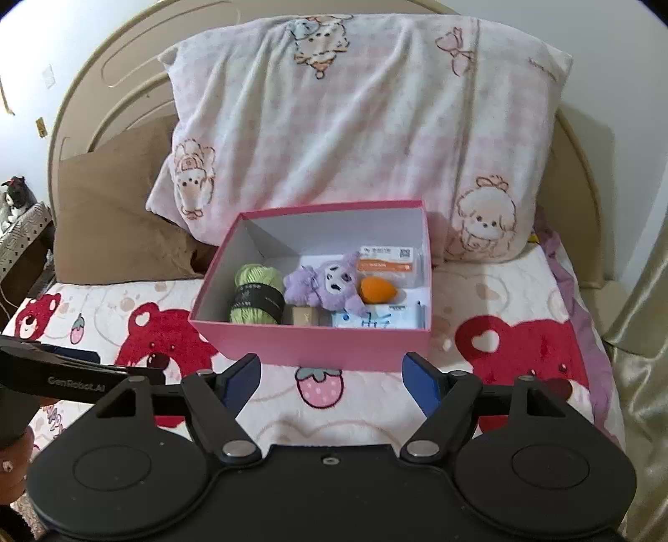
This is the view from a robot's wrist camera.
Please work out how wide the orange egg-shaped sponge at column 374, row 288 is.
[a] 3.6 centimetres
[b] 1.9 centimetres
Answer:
[a]
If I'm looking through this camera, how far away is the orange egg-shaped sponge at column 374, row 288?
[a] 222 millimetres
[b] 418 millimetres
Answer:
[b]
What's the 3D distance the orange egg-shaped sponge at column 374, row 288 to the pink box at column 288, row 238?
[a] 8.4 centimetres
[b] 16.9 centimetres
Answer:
[b]
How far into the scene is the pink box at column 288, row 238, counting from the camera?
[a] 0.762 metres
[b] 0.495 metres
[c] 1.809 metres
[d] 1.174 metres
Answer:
[b]
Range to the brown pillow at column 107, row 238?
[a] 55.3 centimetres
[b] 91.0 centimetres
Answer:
[a]
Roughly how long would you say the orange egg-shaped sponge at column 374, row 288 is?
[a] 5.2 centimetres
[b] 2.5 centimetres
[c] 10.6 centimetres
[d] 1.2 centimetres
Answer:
[a]
